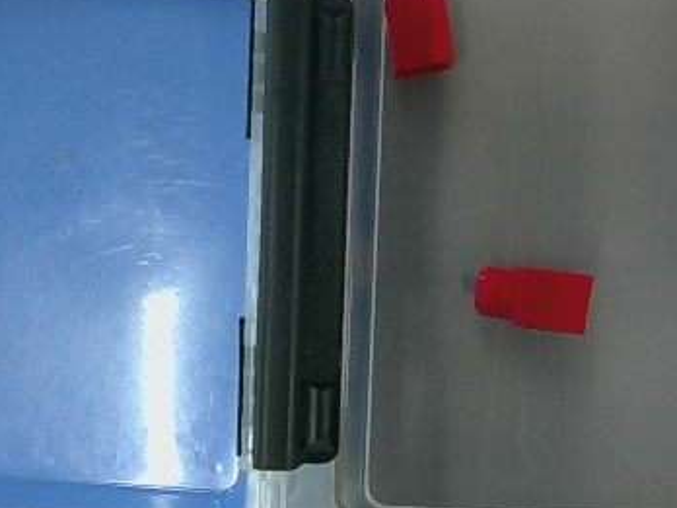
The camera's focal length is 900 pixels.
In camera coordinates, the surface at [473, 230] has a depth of 49.6 centimetres.
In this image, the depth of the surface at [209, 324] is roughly 50.8 centimetres.
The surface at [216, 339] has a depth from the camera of 50.9 centimetres.
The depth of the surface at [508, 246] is 49.6 centimetres.
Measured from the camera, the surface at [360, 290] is 50.0 centimetres away.
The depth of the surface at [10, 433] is 51.5 centimetres.
